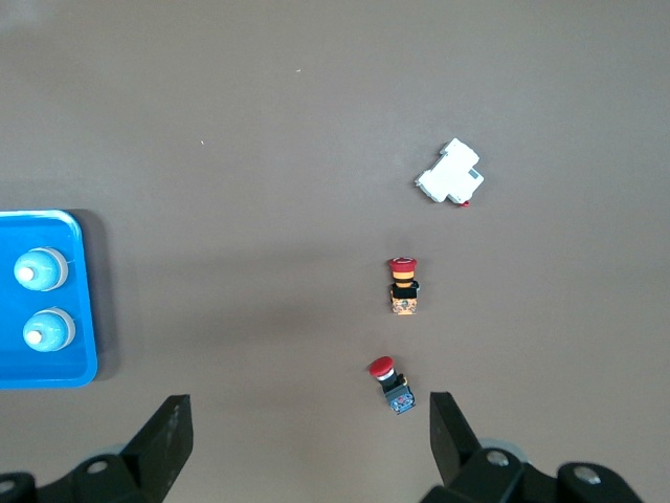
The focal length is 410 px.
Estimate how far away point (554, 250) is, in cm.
57.6
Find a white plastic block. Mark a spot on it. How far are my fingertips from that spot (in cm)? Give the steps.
Where the fingertips would meet: pixel (310, 400), depth ≈ 16.4 cm
White plastic block: pixel (452, 178), depth ≈ 53.6 cm
Ahead = object depth - fingertip depth = 53.6 - 16.4 = 37.2 cm
Right of the fingertips ≈ 16.4 cm
Down from the fingertips ≈ -15.8 cm
Straight-line distance = sqrt(ahead^2 + right^2 + down^2) = sqrt(37.2^2 + 16.4^2 + (-15.8)^2) = 43.6 cm
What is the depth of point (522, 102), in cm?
54.9
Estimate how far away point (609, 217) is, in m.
0.566
